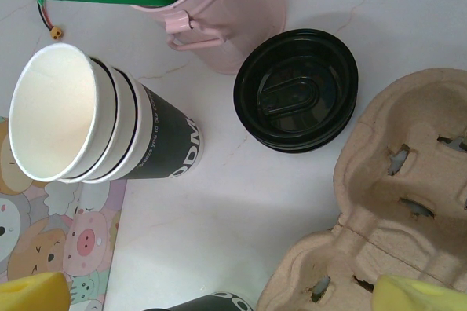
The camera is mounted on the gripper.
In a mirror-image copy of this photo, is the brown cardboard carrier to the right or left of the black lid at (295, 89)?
Left
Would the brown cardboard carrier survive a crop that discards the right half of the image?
No
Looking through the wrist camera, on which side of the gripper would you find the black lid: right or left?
Right
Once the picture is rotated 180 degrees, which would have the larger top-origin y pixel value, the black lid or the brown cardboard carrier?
The black lid
